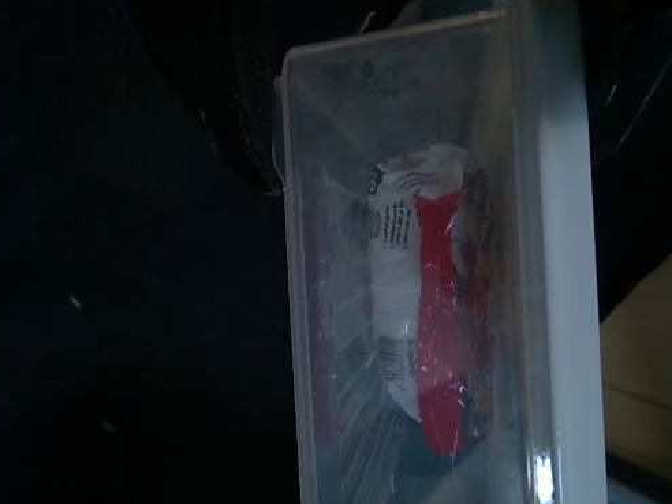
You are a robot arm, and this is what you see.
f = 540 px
1. Need depth of the surface at (664,260) from the camera.
[A] 8976 millimeters
[B] 1893 millimeters
[C] 869 millimeters
[D] 4122 millimeters
C
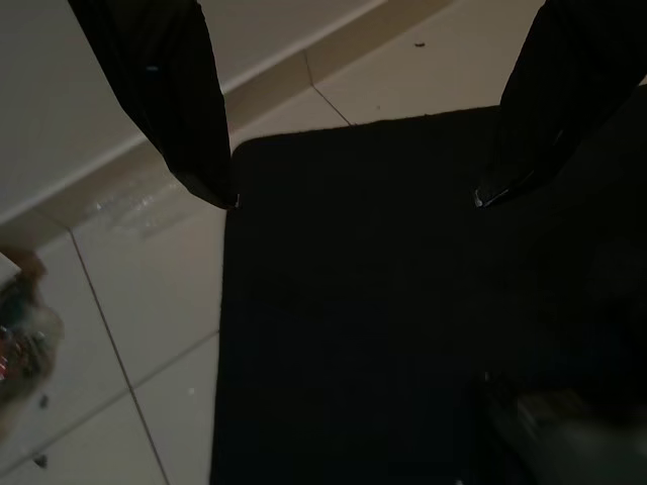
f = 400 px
2. Need depth of the surface at (120,360) from the camera.
[A] 74 millimeters
[B] 320 millimeters
[C] 154 millimeters
[D] 666 millimeters
D
